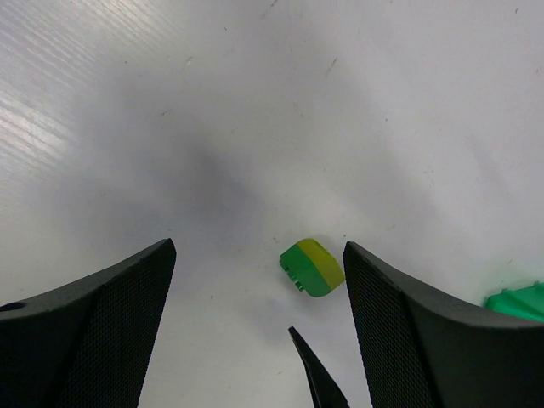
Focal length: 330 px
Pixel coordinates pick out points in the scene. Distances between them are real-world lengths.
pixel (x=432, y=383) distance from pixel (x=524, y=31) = 401 millimetres
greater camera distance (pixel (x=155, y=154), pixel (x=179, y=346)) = pixel (x=179, y=346)
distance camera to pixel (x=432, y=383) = 68 millimetres
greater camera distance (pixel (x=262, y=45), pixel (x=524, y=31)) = pixel (x=524, y=31)
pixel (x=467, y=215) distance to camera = 406 millimetres
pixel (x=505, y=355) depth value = 49 millimetres
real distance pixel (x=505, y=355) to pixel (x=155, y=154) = 226 millimetres
